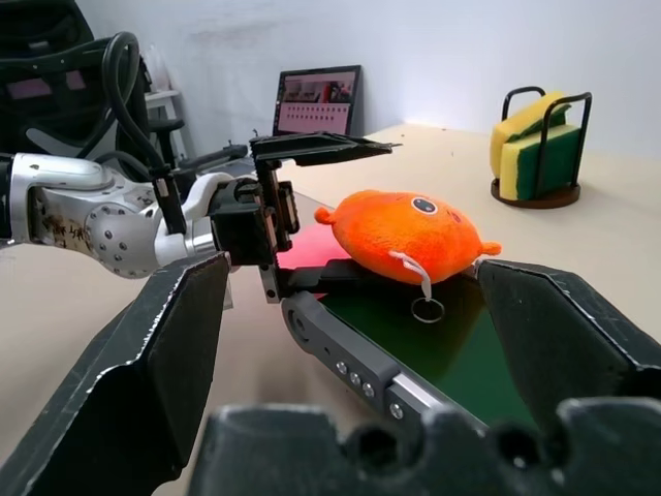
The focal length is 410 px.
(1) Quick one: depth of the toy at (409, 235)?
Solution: 9.4 inches
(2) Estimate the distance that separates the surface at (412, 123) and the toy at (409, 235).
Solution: 26.2 inches
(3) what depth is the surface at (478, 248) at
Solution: 10.0 inches
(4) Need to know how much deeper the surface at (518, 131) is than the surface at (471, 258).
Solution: 8.4 inches
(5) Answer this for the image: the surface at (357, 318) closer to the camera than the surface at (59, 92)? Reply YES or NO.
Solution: YES
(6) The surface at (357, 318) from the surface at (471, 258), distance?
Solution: 3.1 inches
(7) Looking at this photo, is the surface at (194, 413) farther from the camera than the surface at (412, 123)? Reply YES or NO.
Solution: NO
